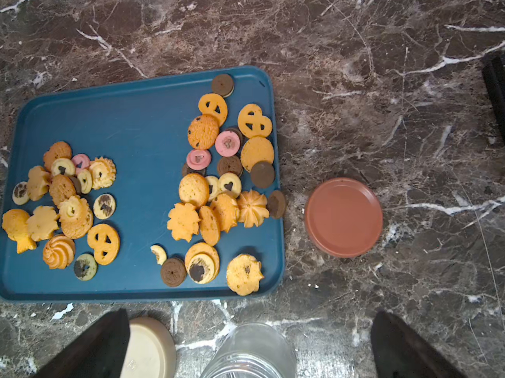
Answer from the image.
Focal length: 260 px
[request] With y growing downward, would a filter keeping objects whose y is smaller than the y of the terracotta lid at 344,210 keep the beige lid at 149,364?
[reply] No.
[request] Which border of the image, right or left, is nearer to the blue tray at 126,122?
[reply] Left.
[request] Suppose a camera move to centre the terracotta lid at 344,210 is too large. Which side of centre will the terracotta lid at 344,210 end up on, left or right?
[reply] Left.
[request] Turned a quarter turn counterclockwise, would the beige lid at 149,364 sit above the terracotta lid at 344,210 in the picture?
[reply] No.
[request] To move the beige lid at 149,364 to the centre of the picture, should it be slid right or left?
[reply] Right.
